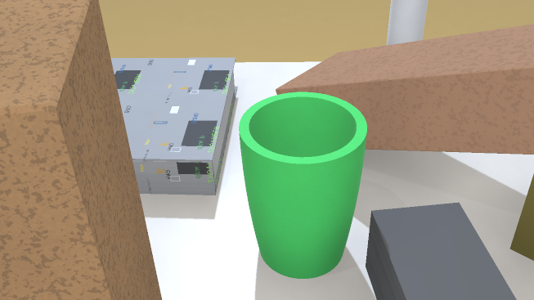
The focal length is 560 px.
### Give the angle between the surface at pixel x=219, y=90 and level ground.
Around 0 deg

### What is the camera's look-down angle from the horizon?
Around 37 deg

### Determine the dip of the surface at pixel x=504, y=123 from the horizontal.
Around 90 deg

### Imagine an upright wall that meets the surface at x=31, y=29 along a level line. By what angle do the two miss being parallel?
Around 90 deg

